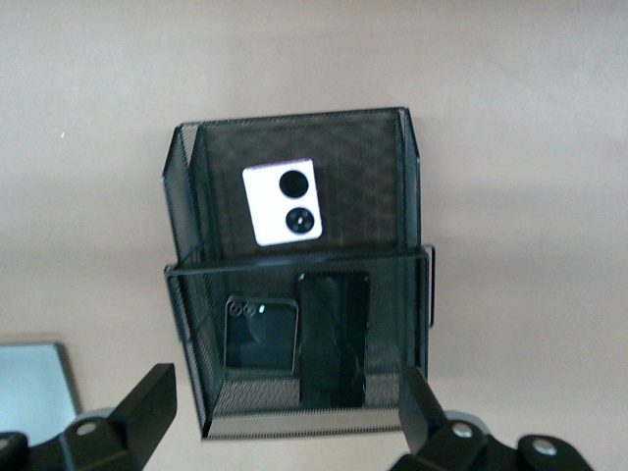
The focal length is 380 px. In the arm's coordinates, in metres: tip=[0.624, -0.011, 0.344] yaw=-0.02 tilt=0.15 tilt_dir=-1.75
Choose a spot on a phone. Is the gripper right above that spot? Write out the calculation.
Phone: at (332, 298)
Where the gripper would land: (309, 231)
Offset right in the image ≈ 0.023 m
Offset up in the image ≈ -0.056 m
Image right, in the arm's axes = (cos(yaw), sin(yaw)) = (cos(-0.02), sin(-0.02)) = (1.000, -0.020)
Image up, in the arm's axes = (-sin(yaw), cos(yaw)) = (0.020, 1.000)
Move = offset right × image right + offset up × image up = 0.023 × (1.000, -0.020) + (-0.056) × (0.020, 1.000) = (0.022, -0.056) m
New position = tip + move = (0.624, -0.011) + (0.022, -0.056) = (0.646, -0.067) m
Distance to move = √(0.022² + (-0.056)²) = 0.060 m
Lined up (within 0.02 m)? 0.060 ≥ 0.02, so no
